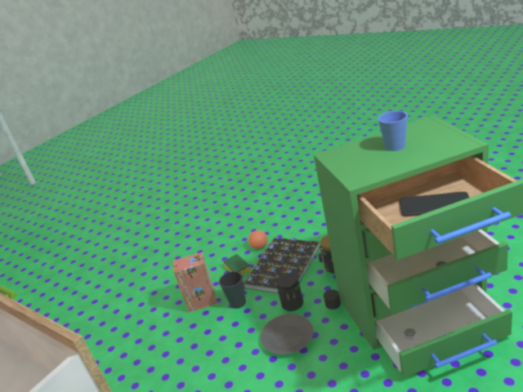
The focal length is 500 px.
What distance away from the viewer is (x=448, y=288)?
3.499 feet

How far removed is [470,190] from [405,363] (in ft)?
1.378

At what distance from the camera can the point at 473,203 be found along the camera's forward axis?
954mm

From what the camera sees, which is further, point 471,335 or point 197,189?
point 197,189

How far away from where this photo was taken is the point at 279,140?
2.518m

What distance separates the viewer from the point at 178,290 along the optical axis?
1655mm

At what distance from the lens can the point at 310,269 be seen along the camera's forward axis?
1603mm

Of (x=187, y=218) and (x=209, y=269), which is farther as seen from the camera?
(x=187, y=218)

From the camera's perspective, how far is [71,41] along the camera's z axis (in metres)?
3.369

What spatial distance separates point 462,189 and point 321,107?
68.60 inches

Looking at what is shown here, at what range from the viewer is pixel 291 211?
192.2 cm

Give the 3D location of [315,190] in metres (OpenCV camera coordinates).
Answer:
(0.219, -0.021, 2.020)

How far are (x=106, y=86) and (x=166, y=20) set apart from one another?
787mm

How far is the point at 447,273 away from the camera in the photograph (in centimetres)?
108.9

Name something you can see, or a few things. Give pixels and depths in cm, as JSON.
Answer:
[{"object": "phone", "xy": [429, 202], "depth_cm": 108.8}, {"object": "ball", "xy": [257, 239], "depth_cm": 171.5}]

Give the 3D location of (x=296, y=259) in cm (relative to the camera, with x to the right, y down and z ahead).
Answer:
(11.3, 20.6, 163.1)

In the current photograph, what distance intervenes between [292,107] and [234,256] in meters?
1.404

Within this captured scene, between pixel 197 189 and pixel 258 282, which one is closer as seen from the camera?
pixel 258 282
